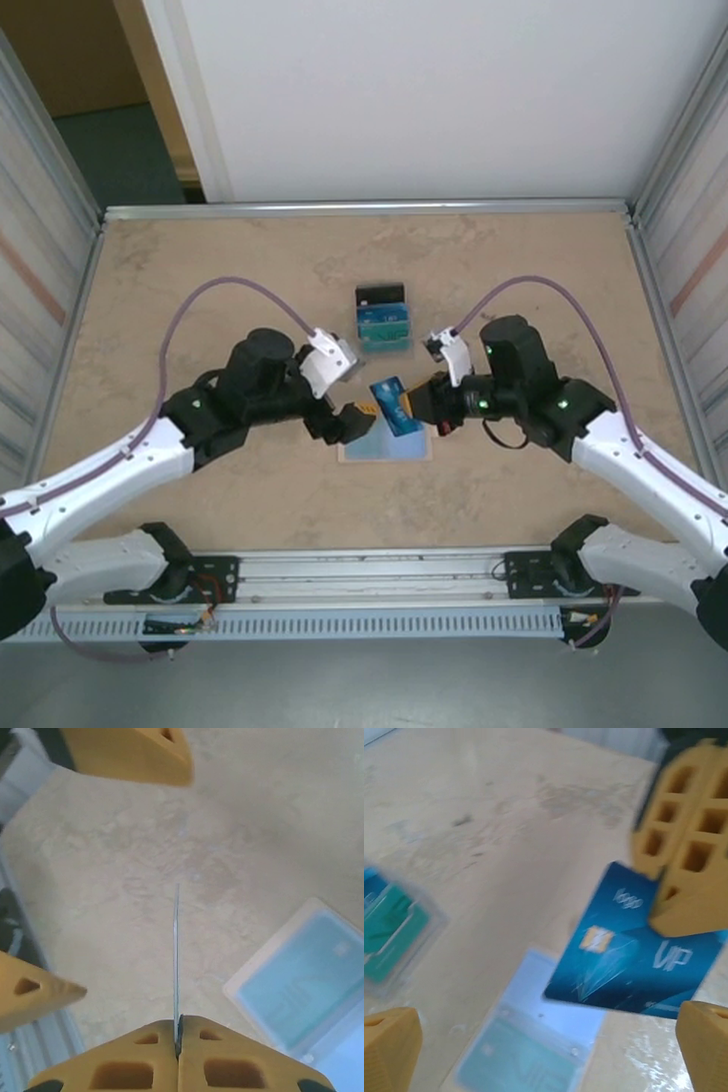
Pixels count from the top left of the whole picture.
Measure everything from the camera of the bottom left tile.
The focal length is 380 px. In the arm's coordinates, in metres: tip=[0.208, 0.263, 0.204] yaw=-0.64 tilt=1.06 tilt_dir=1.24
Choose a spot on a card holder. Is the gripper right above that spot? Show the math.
Card holder: pixel (353, 1008)
Going straight down, the gripper lands at: (330, 1082)
Gap right in the picture ≈ 0.024 m
Gap up in the picture ≈ 0.044 m
Picture right, in the arm's axes = (cos(yaw), sin(yaw)) = (cos(-0.64), sin(-0.64)) = (0.802, -0.597)
Picture up, in the arm's axes = (-sin(yaw), cos(yaw)) = (0.597, 0.802)
Move = gap right · picture right + gap up · picture up = 0.024 · (0.802, -0.597) + 0.044 · (0.597, 0.802) = (0.046, 0.021) m
Goal = tip + move = (0.208, 0.263) + (0.046, 0.021) = (0.254, 0.284) m
Length of the move = √(0.046² + 0.021²) = 0.051 m
Lined up (within 0.02 m)? 0.051 ≥ 0.02, so no
